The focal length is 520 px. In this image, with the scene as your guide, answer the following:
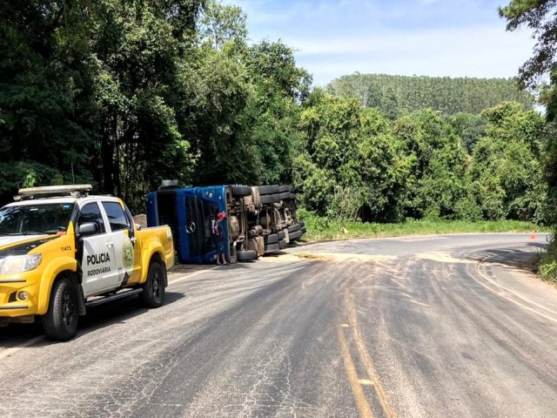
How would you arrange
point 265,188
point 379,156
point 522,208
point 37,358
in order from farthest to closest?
point 522,208, point 379,156, point 265,188, point 37,358

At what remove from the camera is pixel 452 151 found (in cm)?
6353

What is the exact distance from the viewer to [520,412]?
493 centimetres

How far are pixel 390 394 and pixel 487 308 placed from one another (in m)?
6.31

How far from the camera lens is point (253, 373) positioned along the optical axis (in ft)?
18.9

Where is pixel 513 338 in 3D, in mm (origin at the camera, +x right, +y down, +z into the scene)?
(3616, 1993, 7992)

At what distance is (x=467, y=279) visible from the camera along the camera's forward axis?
52.9 ft

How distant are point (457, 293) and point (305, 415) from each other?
903 centimetres

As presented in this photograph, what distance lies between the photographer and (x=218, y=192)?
1722cm

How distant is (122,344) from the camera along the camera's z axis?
271 inches

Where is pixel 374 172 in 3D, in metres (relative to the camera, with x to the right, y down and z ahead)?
(8.49, -3.19, 45.78)

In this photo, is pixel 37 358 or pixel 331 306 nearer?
pixel 37 358

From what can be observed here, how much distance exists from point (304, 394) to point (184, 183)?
21297 millimetres

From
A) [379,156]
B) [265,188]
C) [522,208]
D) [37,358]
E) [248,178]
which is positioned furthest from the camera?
[522,208]

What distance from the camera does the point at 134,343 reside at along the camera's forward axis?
6926mm

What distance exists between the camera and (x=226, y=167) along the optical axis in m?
28.8

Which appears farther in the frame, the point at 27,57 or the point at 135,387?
the point at 27,57

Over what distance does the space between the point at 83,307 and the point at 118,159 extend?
1759 cm

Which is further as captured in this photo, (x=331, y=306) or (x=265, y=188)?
(x=265, y=188)

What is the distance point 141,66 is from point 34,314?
1644 centimetres

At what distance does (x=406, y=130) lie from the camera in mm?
59219

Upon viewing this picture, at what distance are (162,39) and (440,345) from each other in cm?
1779

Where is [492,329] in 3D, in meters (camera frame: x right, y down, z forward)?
(3.51, 1.98, 8.52)
